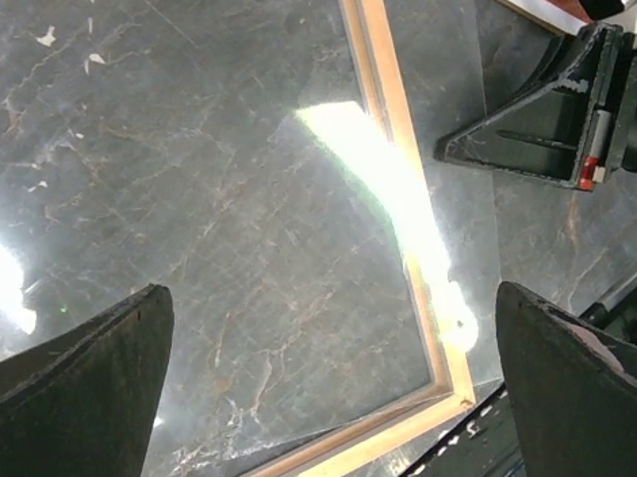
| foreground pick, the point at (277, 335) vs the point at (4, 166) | the point at (4, 166) |
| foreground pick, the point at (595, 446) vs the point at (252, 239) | the point at (595, 446) |
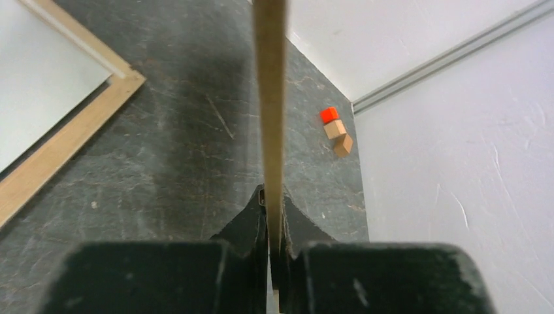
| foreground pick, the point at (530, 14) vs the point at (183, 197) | the point at (183, 197) |
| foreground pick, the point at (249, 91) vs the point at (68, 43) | the point at (68, 43) |
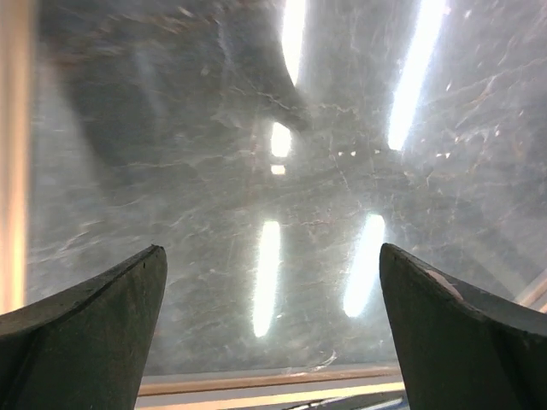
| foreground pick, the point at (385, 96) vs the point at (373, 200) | the point at (385, 96) |
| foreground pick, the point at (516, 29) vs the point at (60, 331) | the point at (60, 331) |
